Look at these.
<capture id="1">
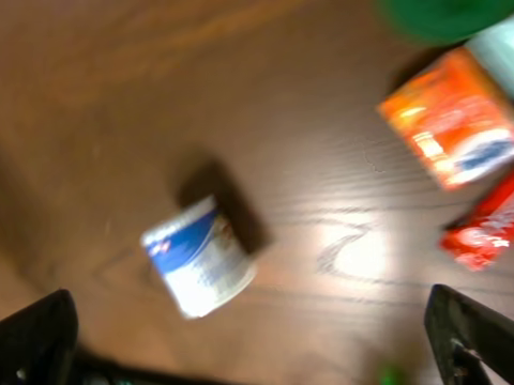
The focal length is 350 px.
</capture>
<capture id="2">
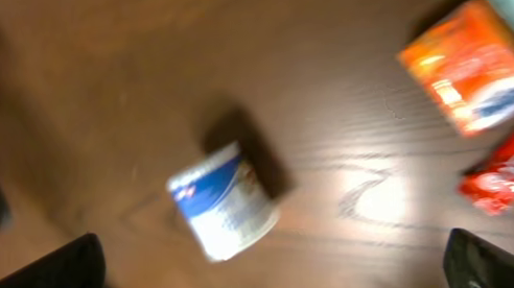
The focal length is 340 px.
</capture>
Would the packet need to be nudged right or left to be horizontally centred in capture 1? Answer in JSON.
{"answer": "left"}

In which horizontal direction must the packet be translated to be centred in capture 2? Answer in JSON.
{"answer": "left"}

